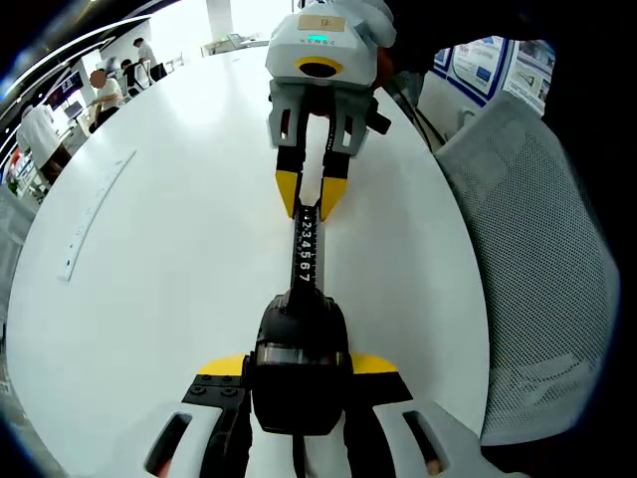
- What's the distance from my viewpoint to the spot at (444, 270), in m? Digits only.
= 0.192
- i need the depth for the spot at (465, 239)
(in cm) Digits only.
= 21.2
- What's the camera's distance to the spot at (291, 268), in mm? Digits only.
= 190
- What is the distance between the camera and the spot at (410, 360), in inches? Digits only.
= 6.0
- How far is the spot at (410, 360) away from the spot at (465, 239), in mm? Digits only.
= 167
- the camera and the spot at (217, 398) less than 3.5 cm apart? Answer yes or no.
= no
